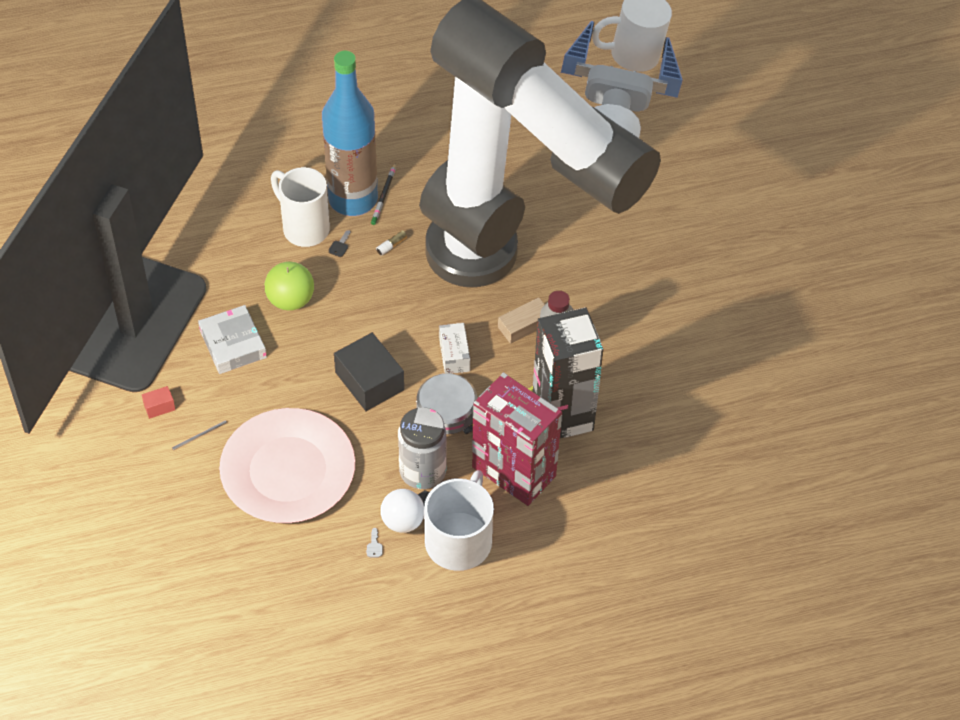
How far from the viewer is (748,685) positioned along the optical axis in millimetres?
2486

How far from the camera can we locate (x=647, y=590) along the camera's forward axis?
2.563 m

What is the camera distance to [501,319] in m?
2.783

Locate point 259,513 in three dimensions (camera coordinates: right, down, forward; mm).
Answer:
(-298, 207, 2604)

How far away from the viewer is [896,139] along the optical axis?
302.8cm

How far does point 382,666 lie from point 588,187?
2.340 ft

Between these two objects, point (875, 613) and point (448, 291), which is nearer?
point (875, 613)

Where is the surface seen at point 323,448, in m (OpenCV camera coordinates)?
(-0.217, 0.123, 2.675)

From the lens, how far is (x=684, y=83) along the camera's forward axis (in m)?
3.089

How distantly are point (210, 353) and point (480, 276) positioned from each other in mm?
407

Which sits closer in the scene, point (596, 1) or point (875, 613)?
point (875, 613)

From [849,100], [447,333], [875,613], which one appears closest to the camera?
[875,613]

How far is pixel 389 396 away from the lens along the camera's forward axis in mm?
2726

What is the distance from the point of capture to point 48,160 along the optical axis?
9.761 feet

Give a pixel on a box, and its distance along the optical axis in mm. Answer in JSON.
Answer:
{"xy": [515, 438], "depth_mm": 2524}

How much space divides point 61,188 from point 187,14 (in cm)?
79.5

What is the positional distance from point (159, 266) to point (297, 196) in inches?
9.07

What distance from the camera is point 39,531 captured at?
8.528ft
